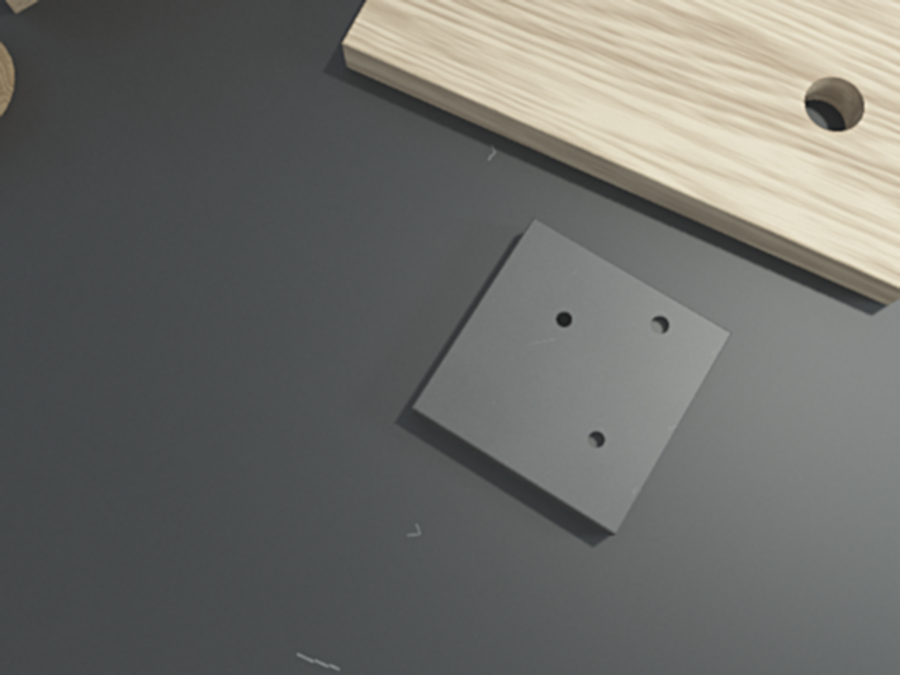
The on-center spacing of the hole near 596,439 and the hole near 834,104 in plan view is 14.1 cm.
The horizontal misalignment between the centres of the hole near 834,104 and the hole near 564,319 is 11.9 cm.
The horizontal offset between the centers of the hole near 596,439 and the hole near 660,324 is 4.3 cm.
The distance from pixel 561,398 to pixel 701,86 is 11.8 cm.
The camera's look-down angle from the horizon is 76 degrees.
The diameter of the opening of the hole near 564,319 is 0.6 cm.
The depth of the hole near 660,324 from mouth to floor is 0.4 cm.
